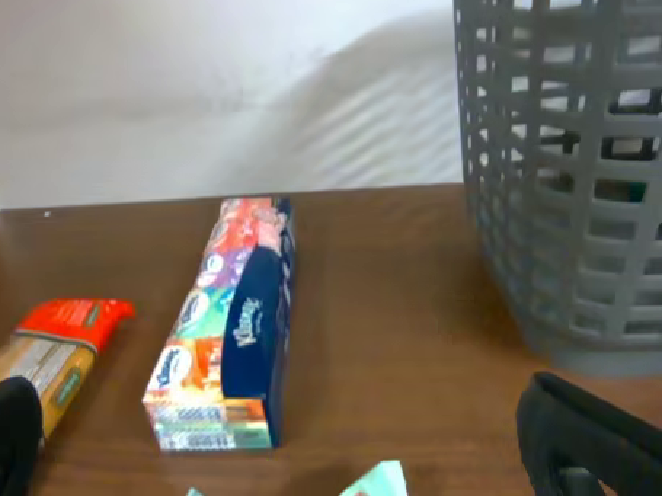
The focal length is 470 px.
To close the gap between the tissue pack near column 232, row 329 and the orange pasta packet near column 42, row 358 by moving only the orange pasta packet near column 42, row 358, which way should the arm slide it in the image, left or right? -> right
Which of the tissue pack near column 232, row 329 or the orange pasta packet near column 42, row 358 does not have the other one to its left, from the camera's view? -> the orange pasta packet
